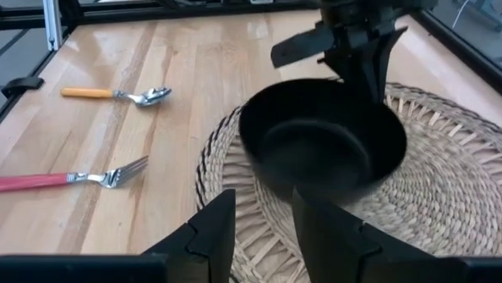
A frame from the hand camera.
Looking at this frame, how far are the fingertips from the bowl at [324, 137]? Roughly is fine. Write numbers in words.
two hundred twenty-four millimetres
